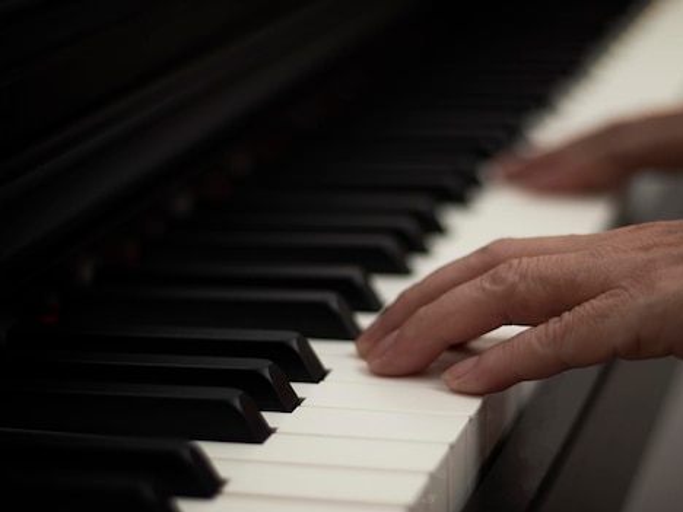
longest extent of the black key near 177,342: 9cm
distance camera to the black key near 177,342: 48cm
